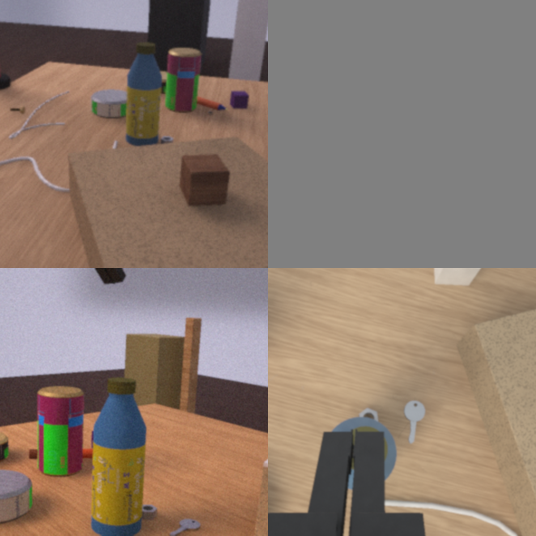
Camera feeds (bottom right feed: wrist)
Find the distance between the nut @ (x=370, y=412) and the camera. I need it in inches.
16.4 in
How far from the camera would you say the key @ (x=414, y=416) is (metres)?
0.430 m
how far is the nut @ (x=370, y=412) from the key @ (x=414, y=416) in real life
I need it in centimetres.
5.0 cm
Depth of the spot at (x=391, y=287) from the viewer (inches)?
18.0 in
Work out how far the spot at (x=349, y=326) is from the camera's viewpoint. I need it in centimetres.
44.0 cm
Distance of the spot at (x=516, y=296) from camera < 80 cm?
yes
